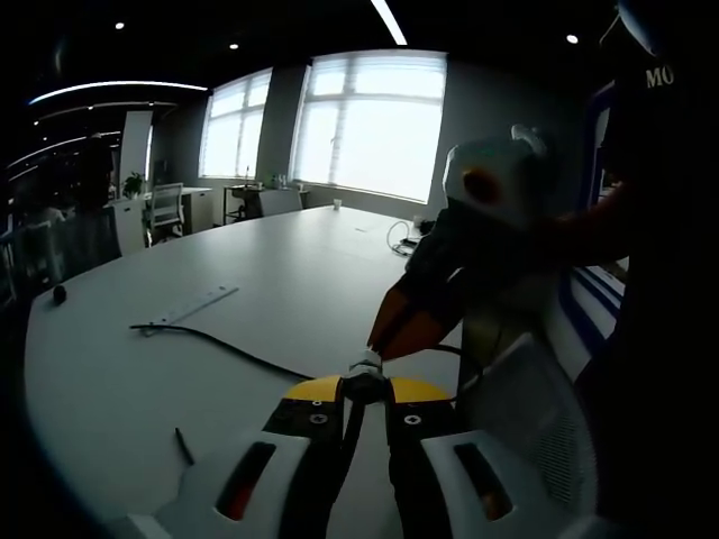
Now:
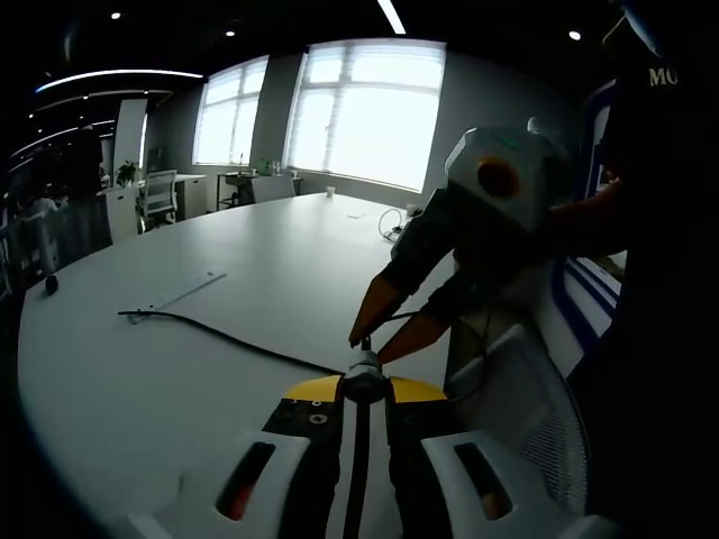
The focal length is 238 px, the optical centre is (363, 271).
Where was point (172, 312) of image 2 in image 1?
[186, 326]
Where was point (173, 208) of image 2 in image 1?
[180, 221]
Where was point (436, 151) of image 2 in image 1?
[440, 161]
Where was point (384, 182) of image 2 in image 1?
[390, 194]
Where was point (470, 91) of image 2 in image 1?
[472, 100]
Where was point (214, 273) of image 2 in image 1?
[226, 287]
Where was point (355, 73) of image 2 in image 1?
[359, 85]
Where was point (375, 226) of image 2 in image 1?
[384, 238]
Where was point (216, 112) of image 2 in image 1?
[221, 125]
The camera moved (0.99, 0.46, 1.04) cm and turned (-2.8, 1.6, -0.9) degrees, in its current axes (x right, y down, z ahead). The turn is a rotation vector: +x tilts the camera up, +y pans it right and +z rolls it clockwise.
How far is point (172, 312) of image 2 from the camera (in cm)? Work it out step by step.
Match in image 1: (186, 326)
Lens distortion: too large to triangulate
Estimated depth: about 38.2 cm
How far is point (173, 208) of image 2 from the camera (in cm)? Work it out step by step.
Match in image 1: (180, 221)
Lens distortion: too large to triangulate
Estimated depth: about 233.5 cm
